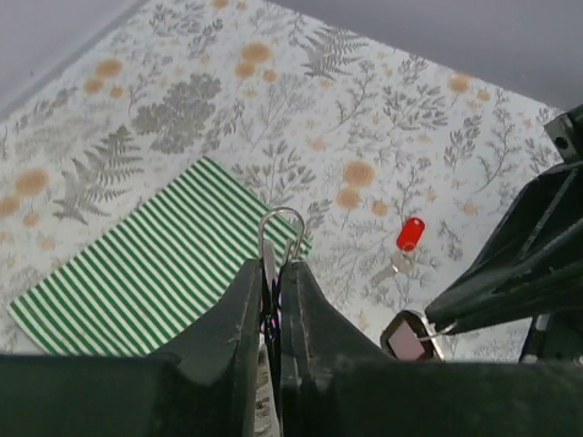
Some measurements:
Let me know the depth of pixel (431,107). Use cm. A rough figure will do.
About 66 centimetres.
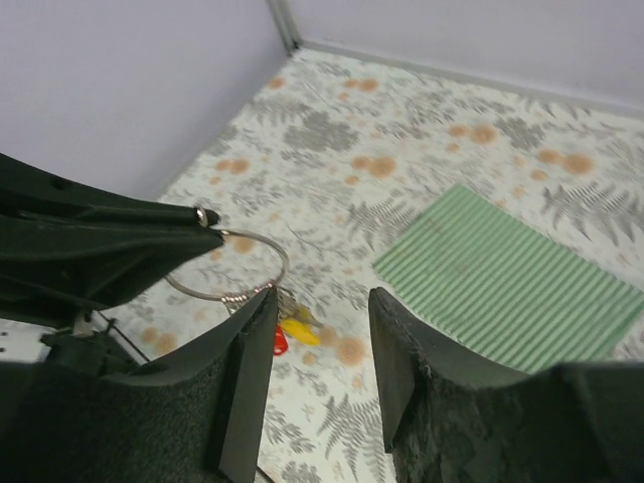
Let me know the depth of pixel (145,151). Use cm. A rough figure will do.
About 79 centimetres.
